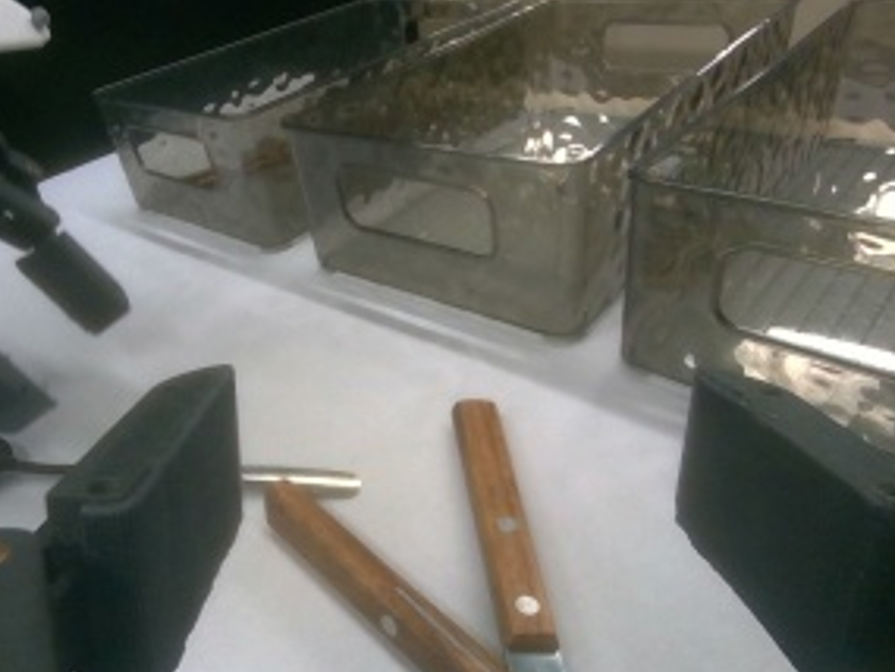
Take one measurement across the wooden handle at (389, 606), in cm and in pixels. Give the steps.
Physical size ≈ 1.4 cm
Edge pixels: (375, 622), (409, 586)
Apparent size = √((409 − 375)² + (622 − 586)²) = 50 px
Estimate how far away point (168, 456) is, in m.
0.073
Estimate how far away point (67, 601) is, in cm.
6.4
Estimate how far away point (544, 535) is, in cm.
20.5
